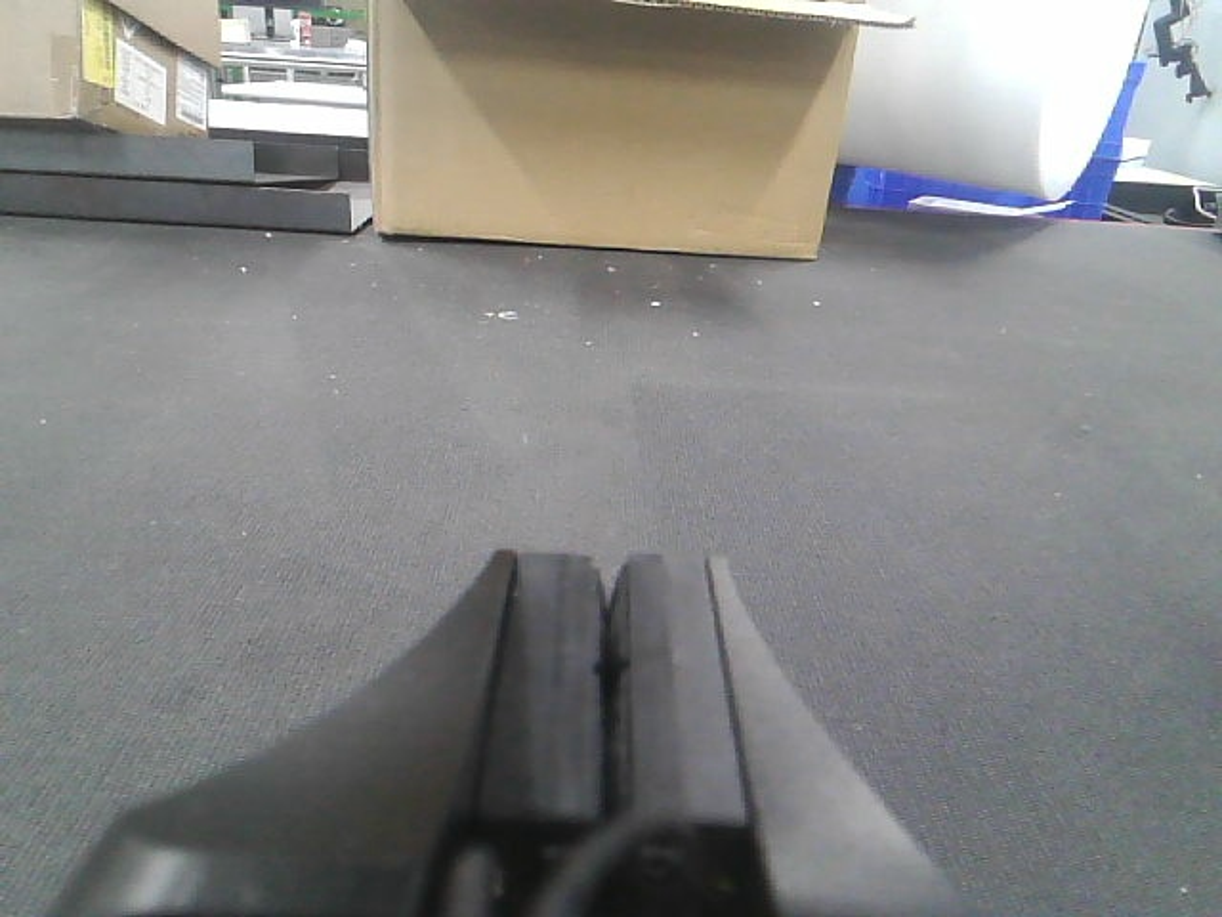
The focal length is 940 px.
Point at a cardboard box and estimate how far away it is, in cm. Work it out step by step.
Pixel: (569, 123)
Edge pixels: (373, 128), (841, 128)
Span in pixels = 841 - 373 = 468 px
Actual span ≈ 44.8 cm
Distance = focal length * actual span / span in pixels = 940 * 44.8 / 468 = 90.0 cm
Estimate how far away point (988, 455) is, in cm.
53.4
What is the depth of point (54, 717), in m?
0.290
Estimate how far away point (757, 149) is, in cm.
92.5
